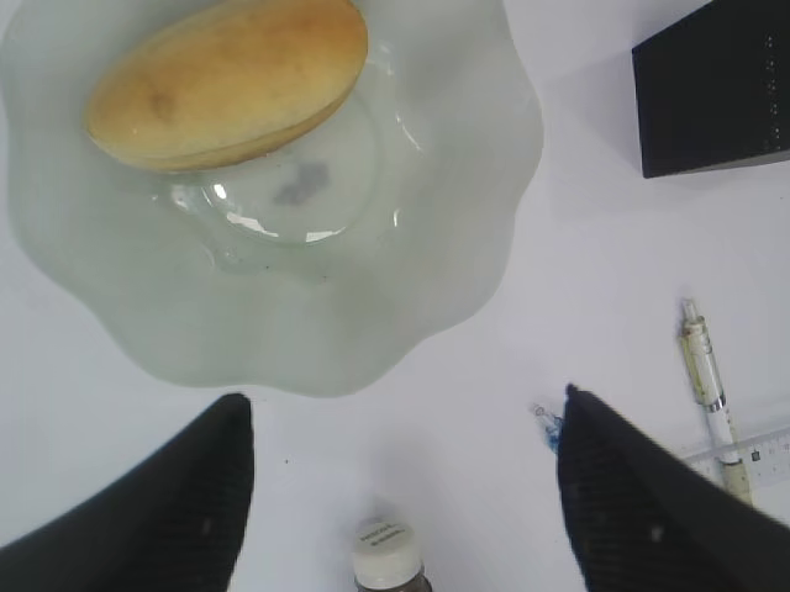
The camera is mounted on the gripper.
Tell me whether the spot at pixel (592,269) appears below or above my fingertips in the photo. Above
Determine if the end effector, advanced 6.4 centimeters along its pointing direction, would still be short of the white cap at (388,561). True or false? True
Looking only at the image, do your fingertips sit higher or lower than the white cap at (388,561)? Higher
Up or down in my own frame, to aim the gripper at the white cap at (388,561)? Down
